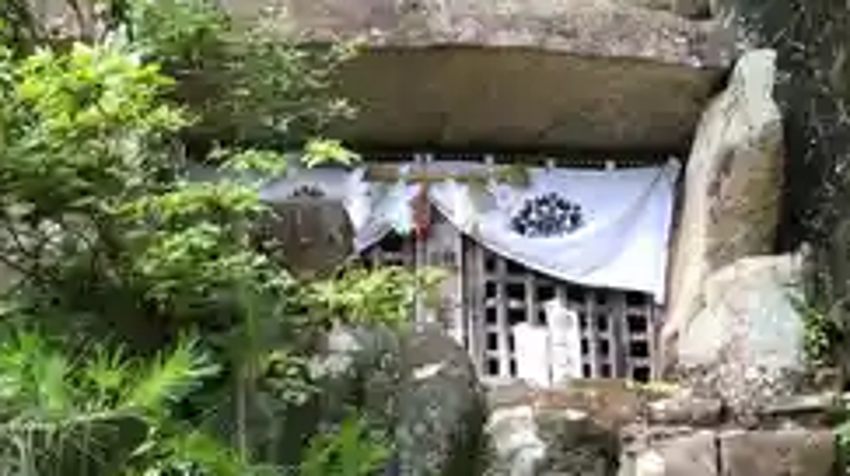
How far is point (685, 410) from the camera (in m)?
5.883
